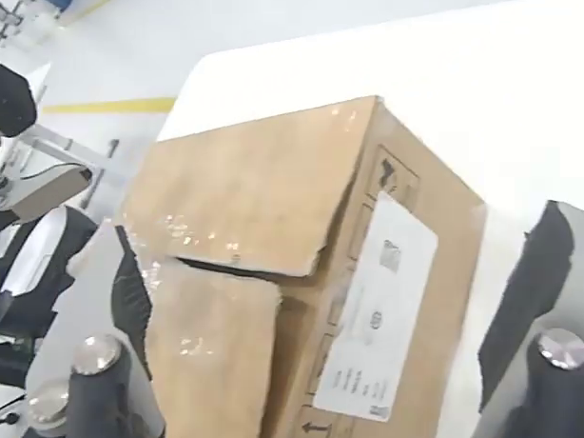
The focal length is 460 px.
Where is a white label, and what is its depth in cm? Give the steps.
Location: (376, 306)
Endpoints: (348, 415), (410, 213)
Size in the image = sqrt((410 - 348)**2 + (415 - 213)**2) = 211 px
Real size ~ 12.9 cm
Distance = focal length * real size / size in the image = 460 * 12.9 / 211 = 28.1 cm
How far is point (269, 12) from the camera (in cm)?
220.0
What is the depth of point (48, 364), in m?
0.088
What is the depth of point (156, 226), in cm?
38.6
